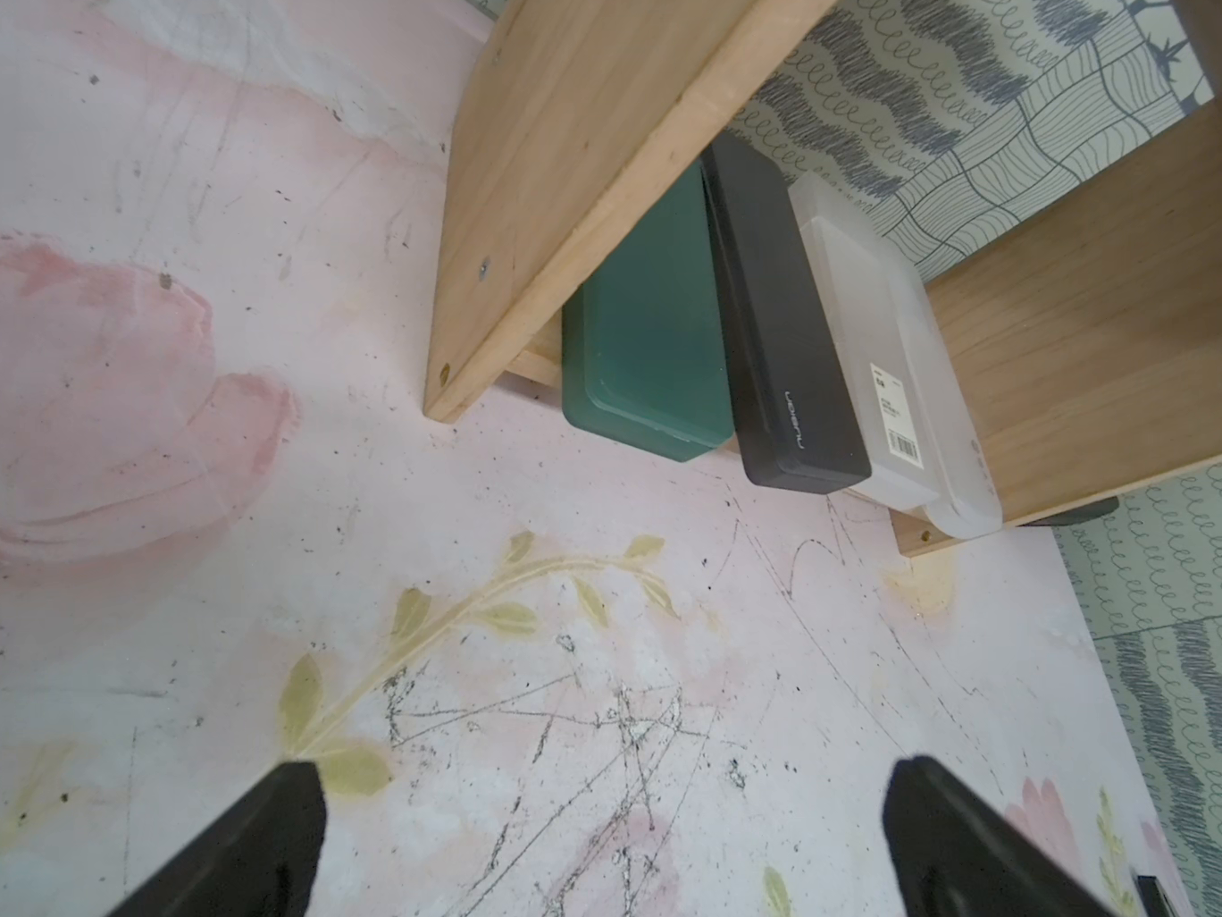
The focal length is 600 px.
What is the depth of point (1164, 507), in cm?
69.1
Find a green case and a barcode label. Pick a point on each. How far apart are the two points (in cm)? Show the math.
Green case: at (643, 335), depth ≈ 23.4 cm
Barcode label: at (893, 398), depth ≈ 34.8 cm
Offset in the image plane ≈ 15.3 cm
Depth offset = 34.8 − 23.4 = 11.4 cm
Total distance = √(offset in the image plane² + depth offset²) = √(15.3² + 11.4²) = 19.1 cm
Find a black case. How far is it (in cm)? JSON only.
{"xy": [798, 432], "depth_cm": 27.4}
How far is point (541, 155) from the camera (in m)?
0.22
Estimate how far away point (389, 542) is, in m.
0.24
